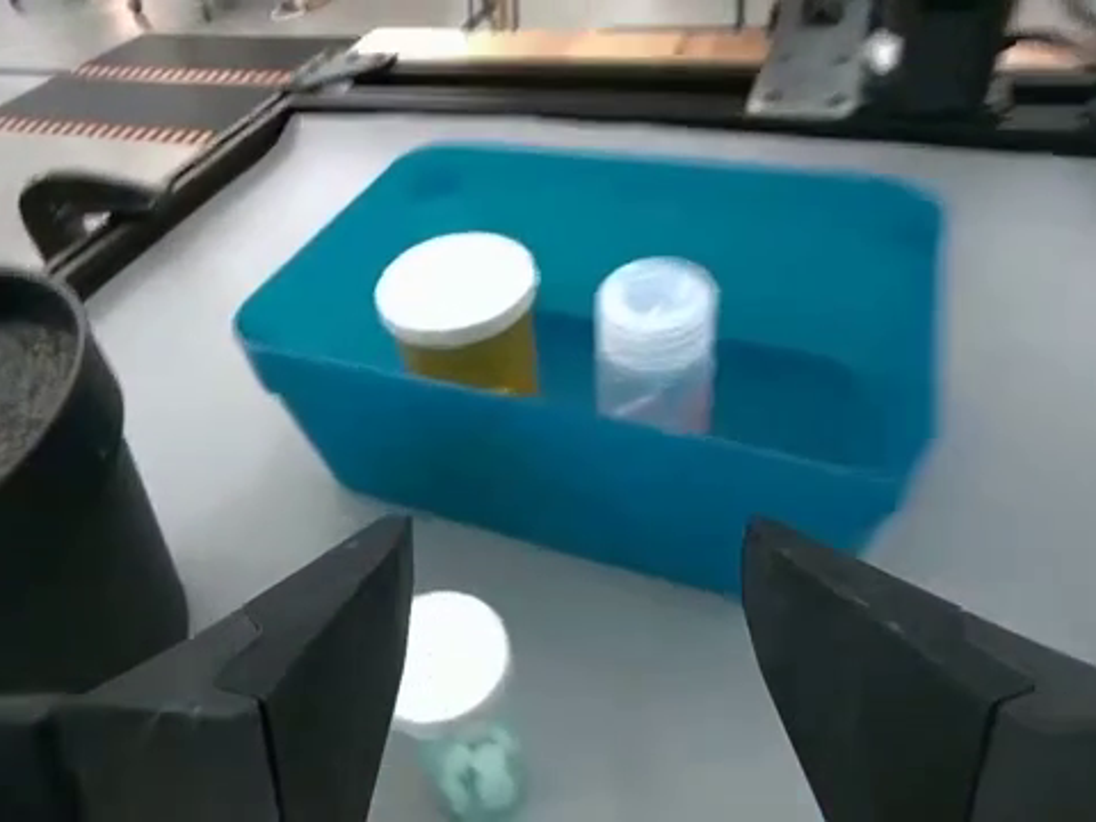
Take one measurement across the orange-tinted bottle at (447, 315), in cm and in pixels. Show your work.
Real size ≈ 4.2 cm
Opposite edges: (380, 315), (533, 315)
Size in pixels = 533 - 380 = 153 px
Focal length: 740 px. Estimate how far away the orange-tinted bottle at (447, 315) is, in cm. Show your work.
Depth = focal length · real size / size in pixels = 740 · 4.2 / 153 = 20.3 cm
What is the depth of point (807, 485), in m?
0.160
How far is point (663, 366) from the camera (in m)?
0.204
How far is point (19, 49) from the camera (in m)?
3.607
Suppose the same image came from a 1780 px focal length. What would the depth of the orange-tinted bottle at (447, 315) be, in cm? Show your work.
Depth = focal length · real size / size in pixels = 1780 · 4.2 / 153 = 48.9 cm
